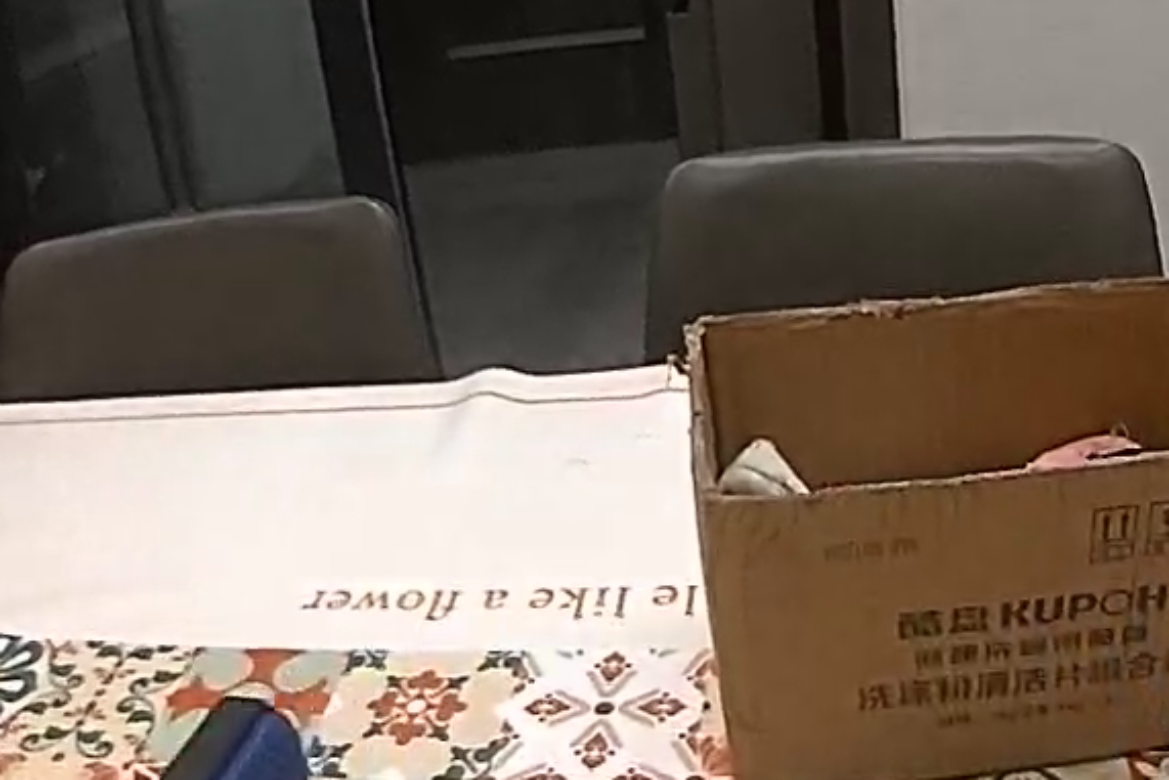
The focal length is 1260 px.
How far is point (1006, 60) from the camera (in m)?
1.580
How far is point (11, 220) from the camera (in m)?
1.847
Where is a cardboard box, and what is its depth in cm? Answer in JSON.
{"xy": [946, 604], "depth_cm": 44.9}
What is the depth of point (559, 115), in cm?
357.6
